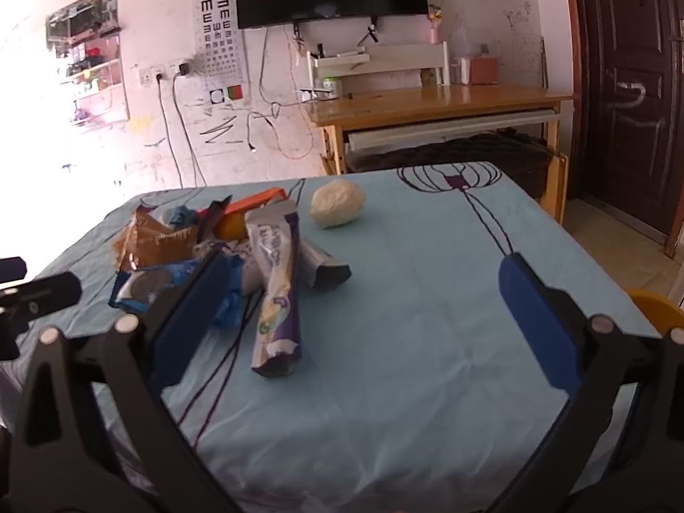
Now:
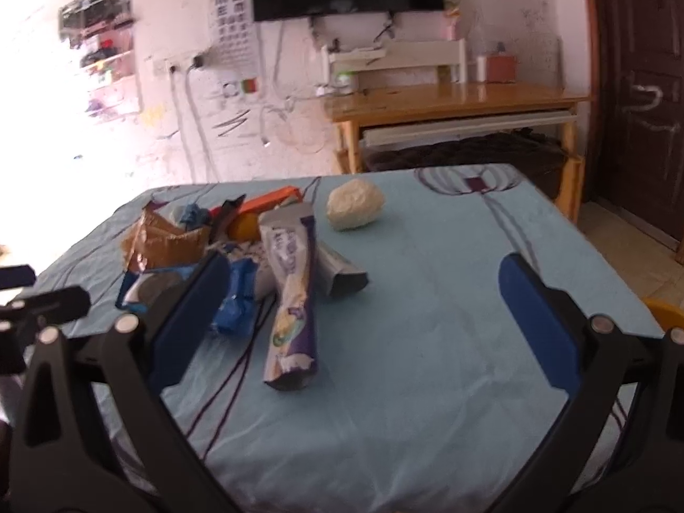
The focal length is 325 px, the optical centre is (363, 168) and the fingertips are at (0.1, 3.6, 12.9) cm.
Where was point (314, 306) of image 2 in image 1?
[298, 296]
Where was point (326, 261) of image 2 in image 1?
[310, 255]
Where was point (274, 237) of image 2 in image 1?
[260, 233]
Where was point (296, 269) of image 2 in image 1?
[280, 261]
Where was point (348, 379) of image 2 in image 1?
[331, 364]
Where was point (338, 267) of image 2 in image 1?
[320, 260]
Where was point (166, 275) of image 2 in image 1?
[156, 273]
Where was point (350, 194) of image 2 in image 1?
[333, 193]
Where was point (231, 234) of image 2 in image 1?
[218, 233]
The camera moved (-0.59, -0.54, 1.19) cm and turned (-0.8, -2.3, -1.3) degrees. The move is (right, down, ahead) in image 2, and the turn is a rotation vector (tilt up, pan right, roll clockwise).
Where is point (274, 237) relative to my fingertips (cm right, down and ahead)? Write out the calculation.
Match in image 1: (260, 233)
Lens distortion: too large to triangulate
Estimated depth ≈ 22.4 cm
Right of the camera ≈ -6.4 cm
Down from the camera ≈ 5.0 cm
From the fingertips = (right, down, depth) − fingertips = (-6.4, 5.0, 22.4) − (0.1, 3.6, 12.9) = (-6.5, 1.4, 9.5) cm
Between the fingers? no
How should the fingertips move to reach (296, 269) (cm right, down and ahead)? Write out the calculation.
Match in image 1: (280, 261)
Lens distortion: small
With the camera's turn undone = (280, 261) rotated by (0.8, 2.3, 1.3) degrees = (292, 254)
Disparity in y = 254 − 269 = -15 px
Pixels from centre = 254 − 168 = 86 px
Depth = (focal length × move down − pixels from centre × move ahead) / disparity = (325 × (-0.54) − 86 × 1.19) / (-15) = (-175.5 − 102.34) / (-15) = -277.84 / (-15) = 18.5 cm
Right of the camera ≈ -4.0 cm
Down from the camera ≈ 6.1 cm
From the fingertips = (right, down, depth) − fingertips = (-4.0, 6.1, 18.5) − (0.1, 3.6, 12.9) = (-4.1, 2.5, 5.6) cm
Between the fingers? no
